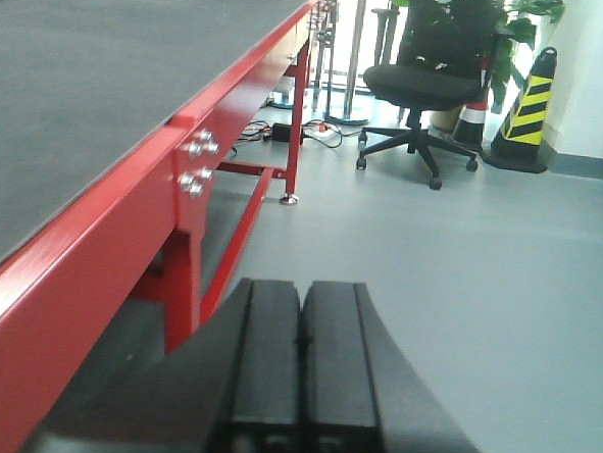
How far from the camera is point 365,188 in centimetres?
236.5

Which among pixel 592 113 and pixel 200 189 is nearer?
pixel 200 189

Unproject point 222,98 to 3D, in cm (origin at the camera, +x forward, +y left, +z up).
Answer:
(68.2, 10.7, 17.6)

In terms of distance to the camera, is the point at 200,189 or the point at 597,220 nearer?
the point at 200,189

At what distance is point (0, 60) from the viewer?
0.699 meters

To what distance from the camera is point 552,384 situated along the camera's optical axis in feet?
4.481

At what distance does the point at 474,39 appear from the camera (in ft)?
8.517

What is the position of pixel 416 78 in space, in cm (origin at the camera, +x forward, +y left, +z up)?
(245.1, -56.4, 72.8)

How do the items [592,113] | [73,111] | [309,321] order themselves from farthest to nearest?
1. [592,113]
2. [73,111]
3. [309,321]

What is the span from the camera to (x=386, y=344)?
0.312ft

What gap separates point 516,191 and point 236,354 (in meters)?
2.633

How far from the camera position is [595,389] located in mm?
1361

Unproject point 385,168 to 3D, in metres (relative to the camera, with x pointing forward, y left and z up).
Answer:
(2.592, -0.433, 0.299)

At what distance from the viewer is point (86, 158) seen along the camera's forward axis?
0.458m

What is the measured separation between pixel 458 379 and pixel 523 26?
89.11 inches

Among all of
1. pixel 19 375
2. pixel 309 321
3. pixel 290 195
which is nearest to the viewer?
pixel 309 321

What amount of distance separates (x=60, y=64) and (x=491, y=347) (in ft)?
4.279

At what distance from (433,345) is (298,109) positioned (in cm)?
104.7

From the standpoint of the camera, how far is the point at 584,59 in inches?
100.51

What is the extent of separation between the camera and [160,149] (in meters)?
0.499

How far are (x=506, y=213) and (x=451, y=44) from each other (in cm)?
98.9

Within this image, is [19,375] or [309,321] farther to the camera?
[19,375]

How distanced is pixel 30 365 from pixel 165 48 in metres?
0.635
